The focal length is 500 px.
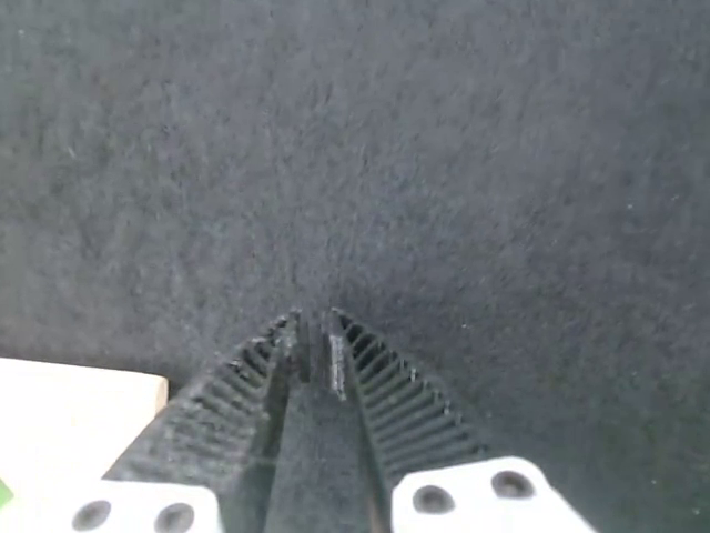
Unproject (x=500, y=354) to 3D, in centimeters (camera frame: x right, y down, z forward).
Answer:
(4.0, 2.5, 13.3)

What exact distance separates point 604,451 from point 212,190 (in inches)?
4.87

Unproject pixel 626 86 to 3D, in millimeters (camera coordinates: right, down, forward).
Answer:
(70, -44, 128)

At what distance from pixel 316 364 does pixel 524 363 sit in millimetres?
54

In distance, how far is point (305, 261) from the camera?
0.131 metres

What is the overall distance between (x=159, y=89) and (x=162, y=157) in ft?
0.056

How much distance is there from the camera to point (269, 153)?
0.129 m

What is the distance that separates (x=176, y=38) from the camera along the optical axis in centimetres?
12.7

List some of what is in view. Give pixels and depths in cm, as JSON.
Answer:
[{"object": "tray", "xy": [67, 412], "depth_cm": 12.7}]

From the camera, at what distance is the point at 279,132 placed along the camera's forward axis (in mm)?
129

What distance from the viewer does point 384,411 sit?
0.307ft

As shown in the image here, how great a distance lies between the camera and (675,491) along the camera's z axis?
135 mm

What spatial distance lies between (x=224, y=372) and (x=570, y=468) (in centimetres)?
9.6

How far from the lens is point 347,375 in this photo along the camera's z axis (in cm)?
10.7

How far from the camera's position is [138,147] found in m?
0.129
